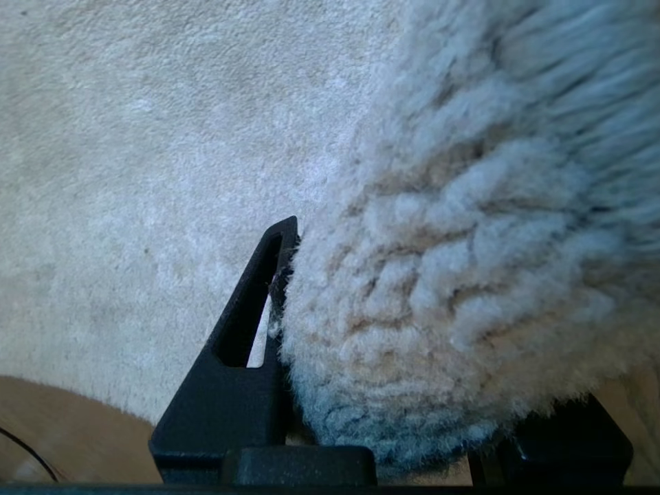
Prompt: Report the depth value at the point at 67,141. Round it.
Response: It's roughly 0.34 meters from the lens.

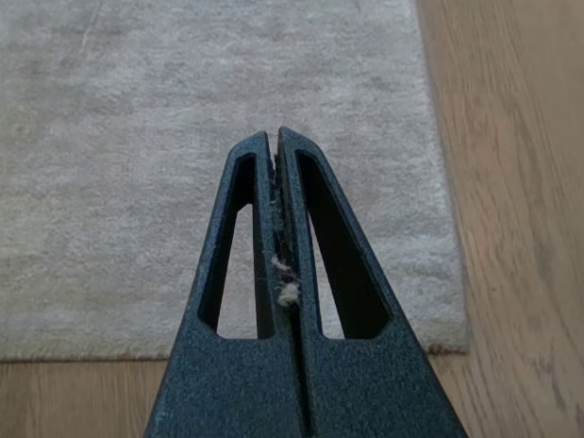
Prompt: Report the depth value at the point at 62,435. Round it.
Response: It's roughly 0.65 meters from the lens.

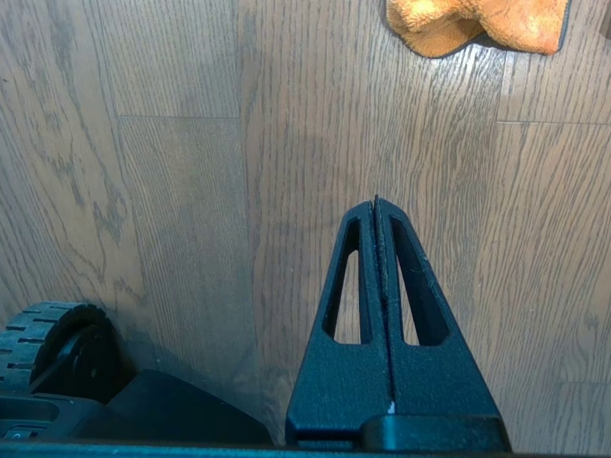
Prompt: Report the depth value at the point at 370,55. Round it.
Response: It's roughly 0.38 meters from the lens.

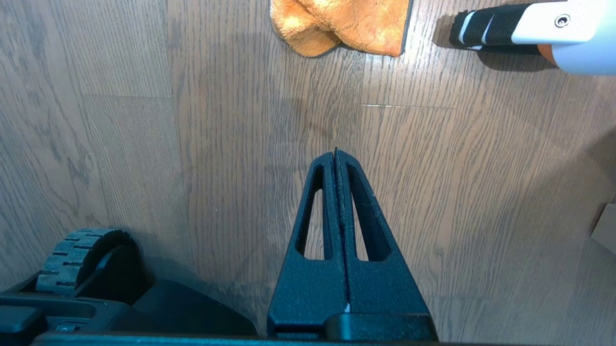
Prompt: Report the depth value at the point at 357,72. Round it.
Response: It's roughly 0.40 meters from the lens.

